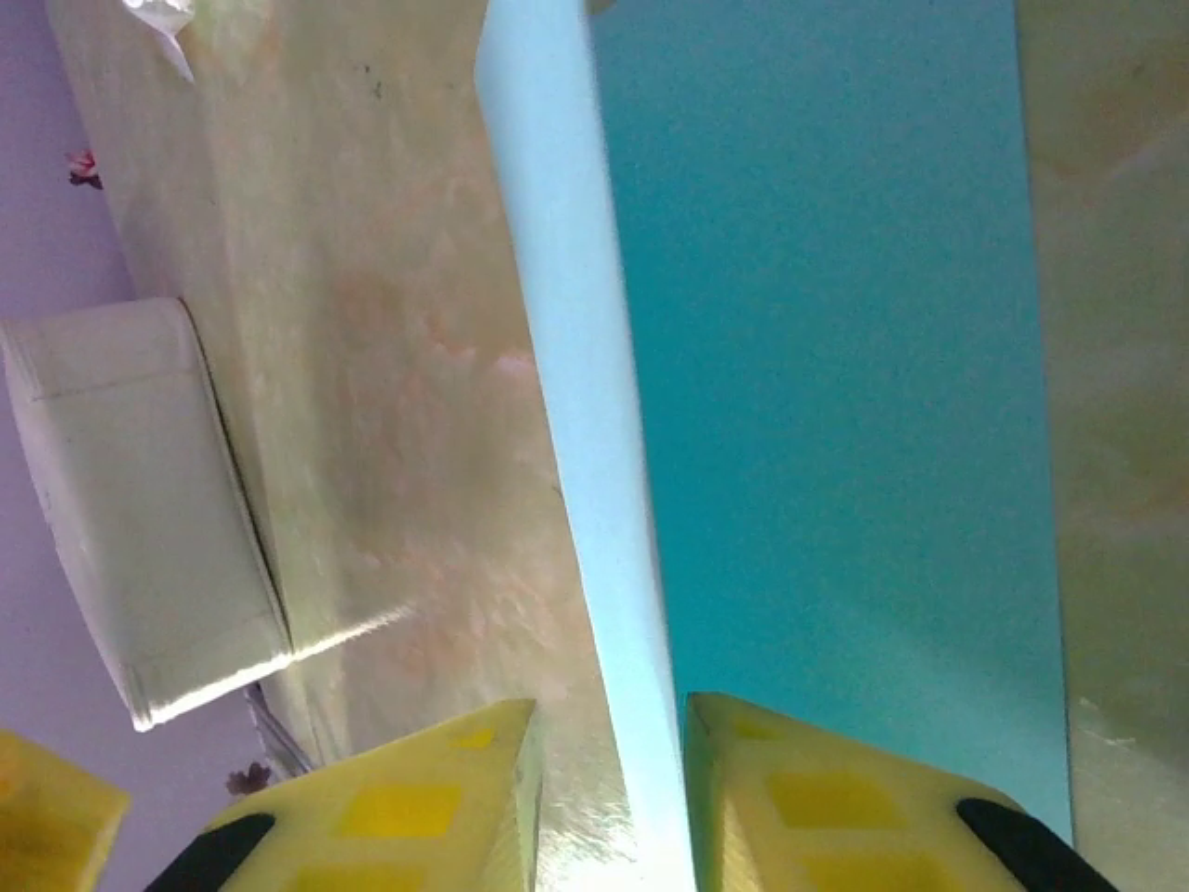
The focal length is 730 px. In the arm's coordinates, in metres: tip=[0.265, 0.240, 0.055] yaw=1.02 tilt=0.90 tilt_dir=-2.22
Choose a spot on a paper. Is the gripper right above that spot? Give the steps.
Paper: at (595, 465)
Where the gripper would land: (813, 610)
Offset right in the image: about -0.055 m
Offset up in the image: about 0.010 m
Image right, in the arm's axes = (cos(yaw), sin(yaw)) = (cos(1.02), sin(1.02)) = (0.523, 0.852)
Image up, in the arm's axes = (-sin(yaw), cos(yaw)) = (-0.852, 0.523)
Move = offset right * image right + offset up * image up = -0.055 * (0.523, 0.852) + 0.010 * (-0.852, 0.523) = (-0.037, -0.042) m
Target = tip + move = (0.265, 0.240) + (-0.037, -0.042) = (0.228, 0.198) m
Distance to move = sqrt((-0.037)^2 + (-0.042)^2) = 0.056 m
Lined up (within 0.02 m)? 0.056 >= 0.02, so no
